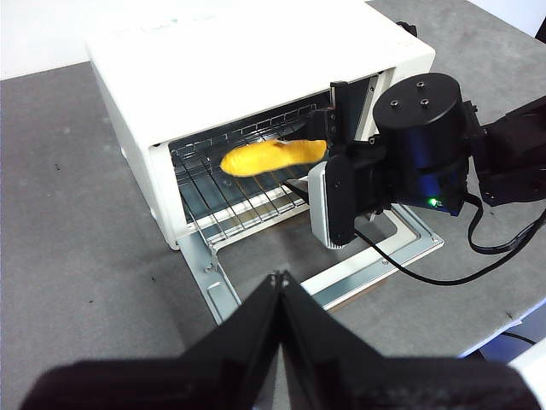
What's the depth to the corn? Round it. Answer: Approx. 45 cm.
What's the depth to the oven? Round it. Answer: Approx. 43 cm.
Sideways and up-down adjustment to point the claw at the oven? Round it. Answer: 3 cm left, 8 cm up.
